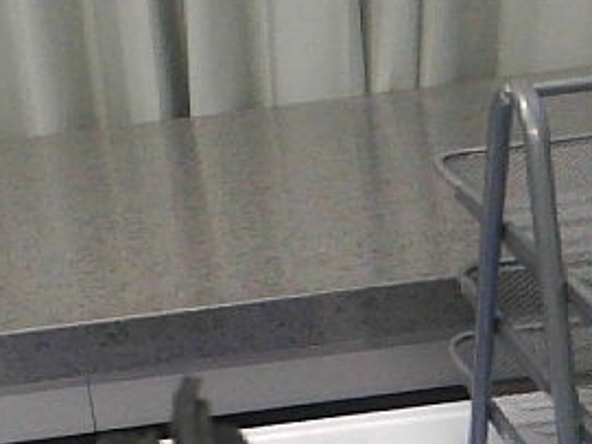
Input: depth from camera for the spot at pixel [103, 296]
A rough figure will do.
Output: About 0.7 m.
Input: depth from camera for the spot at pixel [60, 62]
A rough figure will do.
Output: About 1.2 m.
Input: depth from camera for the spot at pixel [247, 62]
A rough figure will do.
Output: About 1.3 m.
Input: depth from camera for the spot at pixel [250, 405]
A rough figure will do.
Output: About 0.8 m.
